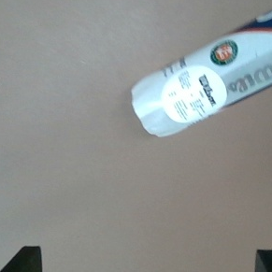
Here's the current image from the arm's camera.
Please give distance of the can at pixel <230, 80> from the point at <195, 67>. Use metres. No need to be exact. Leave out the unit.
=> 0.04
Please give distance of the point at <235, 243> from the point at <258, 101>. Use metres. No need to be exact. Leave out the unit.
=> 0.22
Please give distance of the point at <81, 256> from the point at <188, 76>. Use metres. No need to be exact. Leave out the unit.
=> 0.36
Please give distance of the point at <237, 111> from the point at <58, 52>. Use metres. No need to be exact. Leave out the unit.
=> 0.24
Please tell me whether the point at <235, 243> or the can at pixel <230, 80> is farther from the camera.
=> point at <235, 243>
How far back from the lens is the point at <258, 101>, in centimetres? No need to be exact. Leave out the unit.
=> 44
